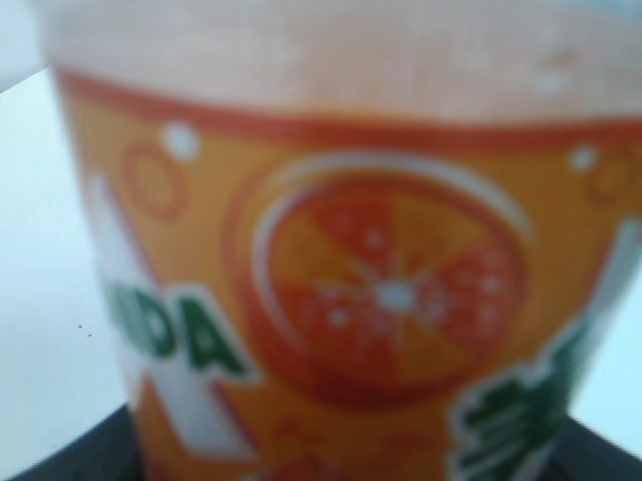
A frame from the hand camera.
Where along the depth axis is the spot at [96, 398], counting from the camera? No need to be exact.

Approx. 22 cm

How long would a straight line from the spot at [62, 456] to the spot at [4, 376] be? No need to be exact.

Approx. 19 cm

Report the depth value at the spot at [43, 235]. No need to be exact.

Approx. 31 cm

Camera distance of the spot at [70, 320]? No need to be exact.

Approx. 26 cm

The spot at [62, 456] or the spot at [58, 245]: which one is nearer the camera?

The spot at [62, 456]

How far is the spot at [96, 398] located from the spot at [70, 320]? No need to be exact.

Approx. 6 cm

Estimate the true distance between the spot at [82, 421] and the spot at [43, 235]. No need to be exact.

Approx. 14 cm

